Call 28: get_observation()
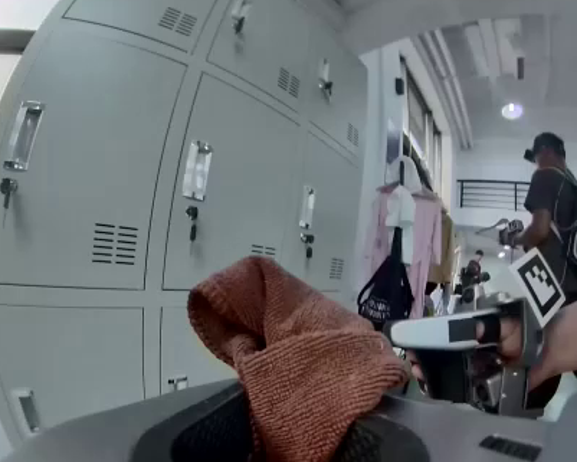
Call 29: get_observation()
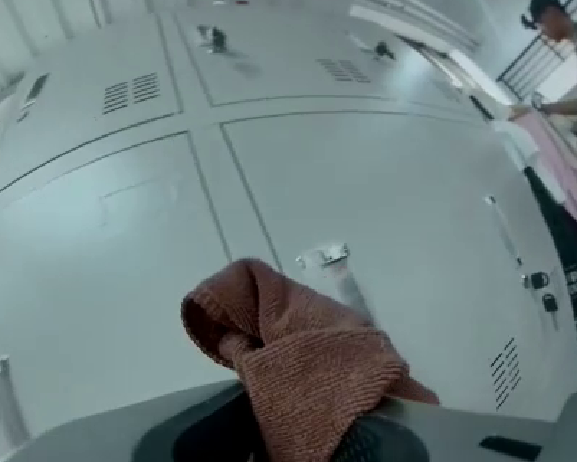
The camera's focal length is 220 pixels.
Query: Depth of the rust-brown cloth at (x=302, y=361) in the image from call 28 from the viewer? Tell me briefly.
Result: About 7.4 cm.
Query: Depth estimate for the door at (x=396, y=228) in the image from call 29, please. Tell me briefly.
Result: 18.6 cm or so.
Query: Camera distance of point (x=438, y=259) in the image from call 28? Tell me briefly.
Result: 134.0 cm from the camera.
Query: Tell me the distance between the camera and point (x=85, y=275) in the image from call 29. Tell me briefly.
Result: Approximately 11.2 cm.
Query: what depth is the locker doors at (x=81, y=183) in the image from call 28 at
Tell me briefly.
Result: 23.7 cm.
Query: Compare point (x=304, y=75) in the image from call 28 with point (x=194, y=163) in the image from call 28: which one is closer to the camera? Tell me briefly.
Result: Point (x=194, y=163) in the image from call 28.
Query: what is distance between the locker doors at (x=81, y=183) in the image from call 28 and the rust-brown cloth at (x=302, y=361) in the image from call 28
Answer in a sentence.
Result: The distance is about 36.3 cm.
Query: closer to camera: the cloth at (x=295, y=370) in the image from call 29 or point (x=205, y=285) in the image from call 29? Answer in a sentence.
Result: The cloth at (x=295, y=370) in the image from call 29 is nearer the lens.
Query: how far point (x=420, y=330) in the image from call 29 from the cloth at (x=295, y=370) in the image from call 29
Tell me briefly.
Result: Just about 13.3 cm.
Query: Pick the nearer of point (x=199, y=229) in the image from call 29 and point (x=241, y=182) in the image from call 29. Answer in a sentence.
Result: Point (x=199, y=229) in the image from call 29 is closer to the camera.
